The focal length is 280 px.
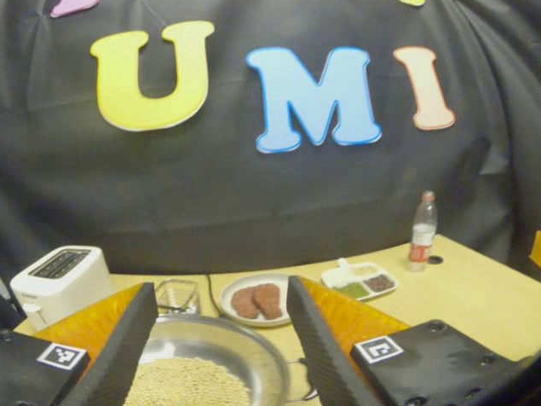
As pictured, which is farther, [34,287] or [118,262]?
[118,262]

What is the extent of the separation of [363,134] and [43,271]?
863 millimetres

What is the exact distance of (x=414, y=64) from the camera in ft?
2.325

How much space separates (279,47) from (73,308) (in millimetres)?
852

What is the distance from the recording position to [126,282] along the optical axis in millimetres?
657

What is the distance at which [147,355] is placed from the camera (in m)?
0.331

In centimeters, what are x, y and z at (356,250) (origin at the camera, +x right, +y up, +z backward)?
(27.0, -17.0, -81.1)

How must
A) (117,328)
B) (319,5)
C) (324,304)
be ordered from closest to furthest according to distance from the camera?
(117,328) < (324,304) < (319,5)

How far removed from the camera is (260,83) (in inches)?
25.39

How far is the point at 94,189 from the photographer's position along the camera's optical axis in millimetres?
618

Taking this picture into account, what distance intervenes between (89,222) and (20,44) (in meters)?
0.721

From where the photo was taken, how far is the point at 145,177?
2.103 ft

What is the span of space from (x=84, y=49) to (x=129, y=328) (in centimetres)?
83.1

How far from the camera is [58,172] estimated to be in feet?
1.904

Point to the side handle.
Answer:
(302, 379)

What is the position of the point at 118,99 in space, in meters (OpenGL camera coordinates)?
(-0.389, 0.302, -0.579)

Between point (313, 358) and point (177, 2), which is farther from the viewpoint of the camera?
point (177, 2)

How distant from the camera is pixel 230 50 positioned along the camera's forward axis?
0.613 metres
